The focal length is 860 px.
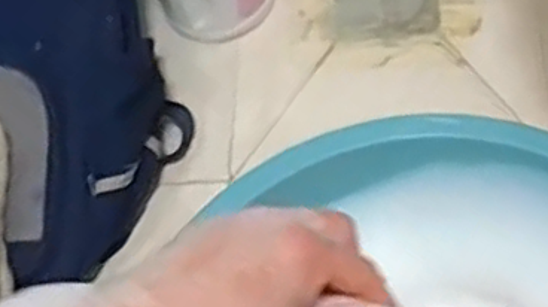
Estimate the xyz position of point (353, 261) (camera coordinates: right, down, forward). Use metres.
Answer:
(0.035, 0.047, 0.377)

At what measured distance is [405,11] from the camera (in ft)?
2.773

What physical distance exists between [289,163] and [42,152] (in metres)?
0.277

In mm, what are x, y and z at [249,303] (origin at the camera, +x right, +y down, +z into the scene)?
(-9, 56, 329)

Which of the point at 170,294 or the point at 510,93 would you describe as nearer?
the point at 170,294

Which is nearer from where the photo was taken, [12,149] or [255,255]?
[255,255]

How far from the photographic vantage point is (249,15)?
2.808 feet

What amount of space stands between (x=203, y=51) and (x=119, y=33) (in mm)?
118

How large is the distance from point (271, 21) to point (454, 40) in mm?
185

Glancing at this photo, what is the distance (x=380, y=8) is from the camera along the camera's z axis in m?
0.847

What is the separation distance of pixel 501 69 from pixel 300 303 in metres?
0.529

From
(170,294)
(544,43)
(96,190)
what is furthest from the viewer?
(544,43)

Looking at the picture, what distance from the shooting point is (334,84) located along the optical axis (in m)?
0.828

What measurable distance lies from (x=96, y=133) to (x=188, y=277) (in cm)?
44.0

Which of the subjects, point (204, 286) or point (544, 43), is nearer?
point (204, 286)

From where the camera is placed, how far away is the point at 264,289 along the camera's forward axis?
333mm

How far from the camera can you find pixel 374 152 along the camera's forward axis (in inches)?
22.36

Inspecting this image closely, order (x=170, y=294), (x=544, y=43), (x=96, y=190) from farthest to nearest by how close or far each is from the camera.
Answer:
(x=544, y=43) > (x=96, y=190) > (x=170, y=294)

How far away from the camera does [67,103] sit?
761 millimetres

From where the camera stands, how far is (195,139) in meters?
0.811

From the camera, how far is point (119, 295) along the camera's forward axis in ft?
1.063

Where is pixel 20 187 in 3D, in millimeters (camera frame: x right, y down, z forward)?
(-207, 27, 751)

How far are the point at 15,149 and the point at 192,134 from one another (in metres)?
0.151
